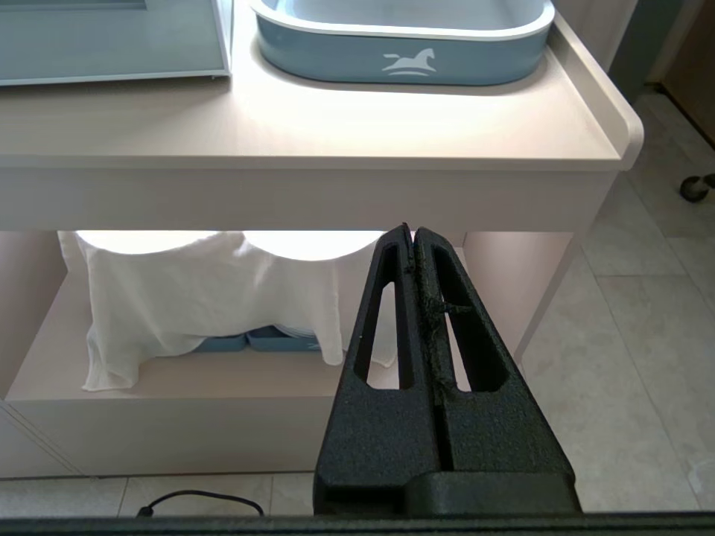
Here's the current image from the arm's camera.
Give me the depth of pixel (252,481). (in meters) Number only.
1.066
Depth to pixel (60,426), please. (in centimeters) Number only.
86.3
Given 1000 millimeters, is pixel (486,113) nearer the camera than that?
yes
